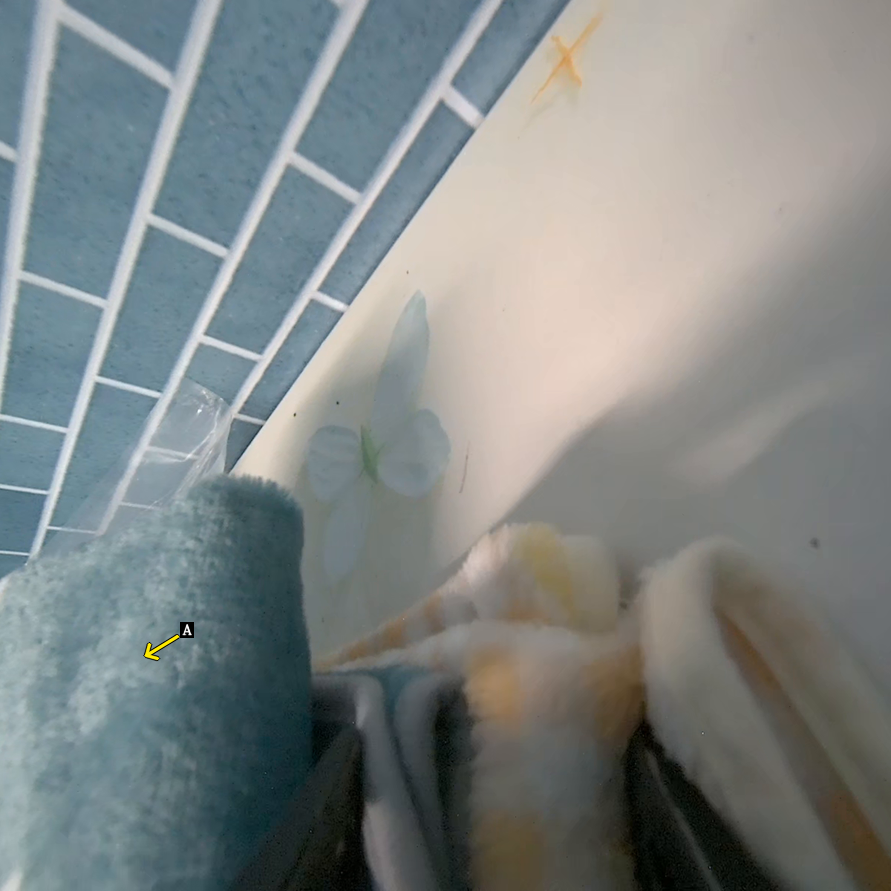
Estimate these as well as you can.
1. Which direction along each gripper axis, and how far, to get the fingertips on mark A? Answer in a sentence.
My fingers reach mark A once I move 2.8 in left, 0.2 in up and 0.6 in forward.
